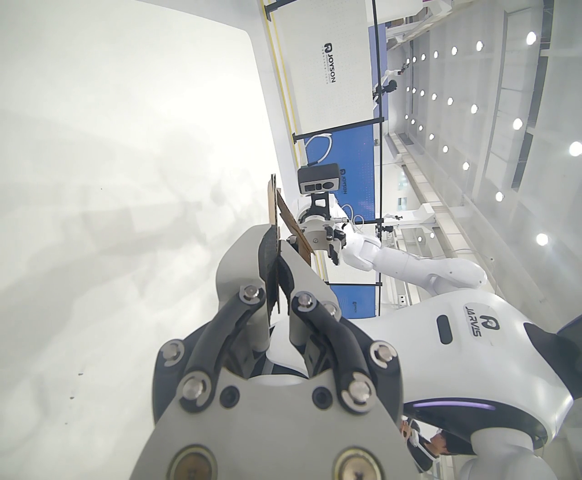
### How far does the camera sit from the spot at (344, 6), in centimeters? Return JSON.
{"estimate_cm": 210.3}

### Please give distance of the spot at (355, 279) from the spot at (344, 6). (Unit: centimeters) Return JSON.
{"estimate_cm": 397.1}

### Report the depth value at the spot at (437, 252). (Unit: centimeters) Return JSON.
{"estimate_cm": 540.7}

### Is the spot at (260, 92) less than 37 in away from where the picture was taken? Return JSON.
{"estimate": true}

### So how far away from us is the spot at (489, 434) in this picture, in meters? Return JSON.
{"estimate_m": 0.319}

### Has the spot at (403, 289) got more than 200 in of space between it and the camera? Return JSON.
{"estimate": false}

